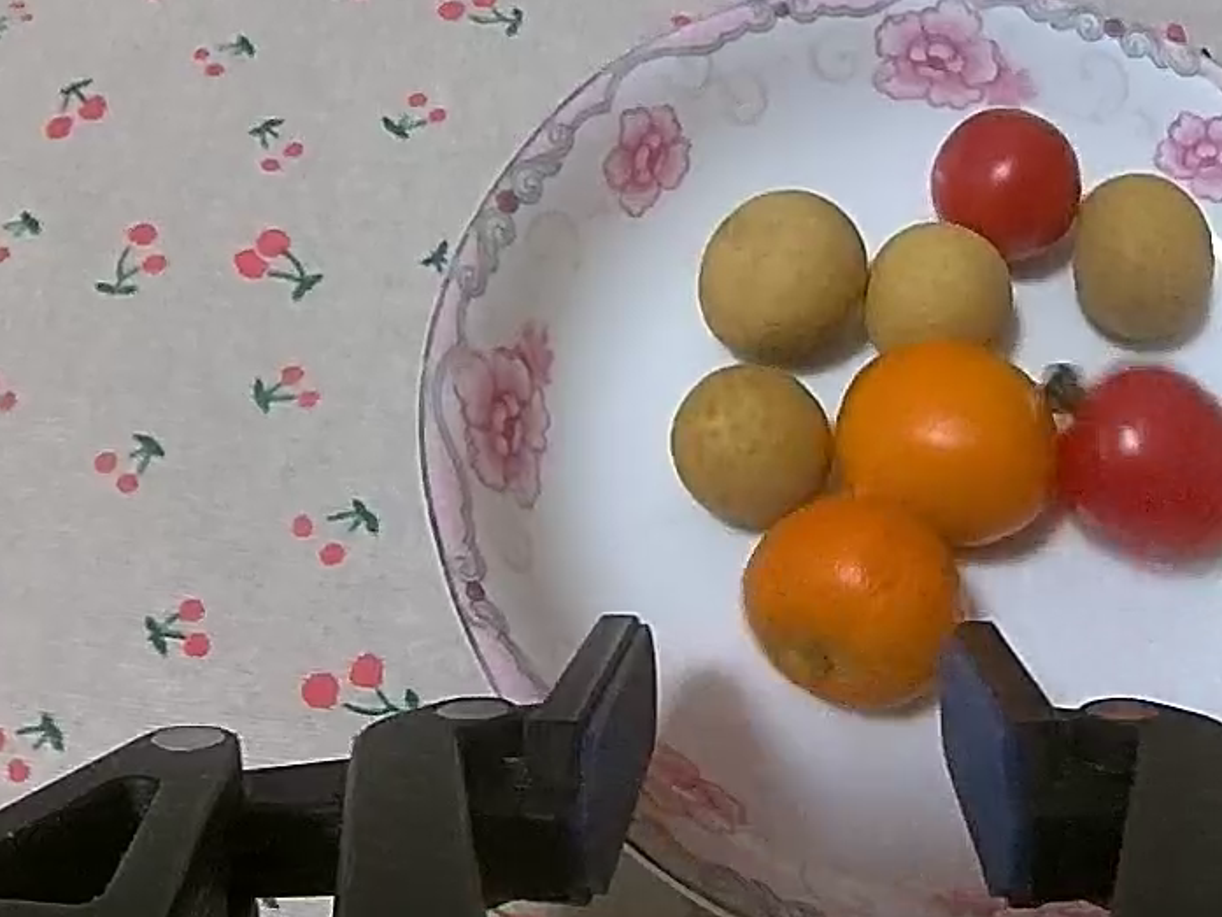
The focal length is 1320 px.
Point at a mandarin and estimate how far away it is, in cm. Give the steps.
Pixel: (856, 597)
Opposite edges: (813, 695), (884, 503)
Size in the image = √((884 - 813)² + (695 - 503)²) = 205 px
Physical size ≈ 3.1 cm
Depth = focal length × physical size / size in the image = 1320 × 3.1 / 205 = 20.0 cm
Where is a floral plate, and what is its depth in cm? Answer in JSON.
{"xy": [532, 395], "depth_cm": 20.9}
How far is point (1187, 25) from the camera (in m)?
0.301
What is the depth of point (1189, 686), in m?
0.212
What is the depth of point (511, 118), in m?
0.266
